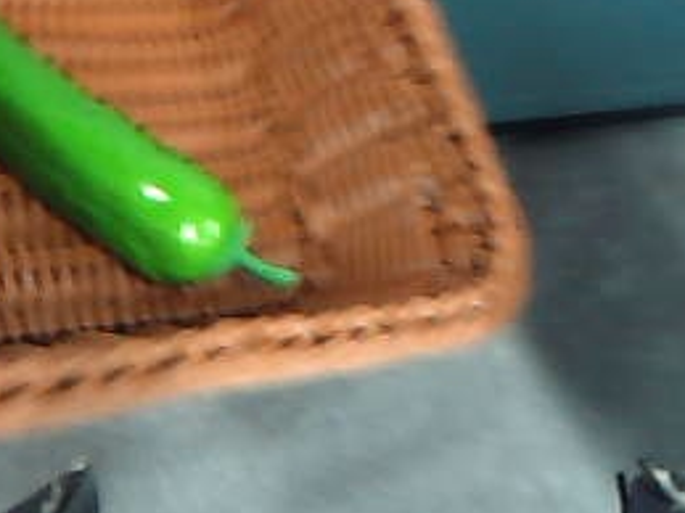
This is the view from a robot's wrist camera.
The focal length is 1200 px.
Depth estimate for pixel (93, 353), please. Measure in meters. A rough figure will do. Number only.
0.26

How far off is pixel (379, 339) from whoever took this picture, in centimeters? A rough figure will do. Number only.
30

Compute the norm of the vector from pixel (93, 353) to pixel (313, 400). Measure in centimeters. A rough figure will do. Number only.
10

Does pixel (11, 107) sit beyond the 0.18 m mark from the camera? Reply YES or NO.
YES.

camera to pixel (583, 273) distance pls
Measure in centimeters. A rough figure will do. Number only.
42

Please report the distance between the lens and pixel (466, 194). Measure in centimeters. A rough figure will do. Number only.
34

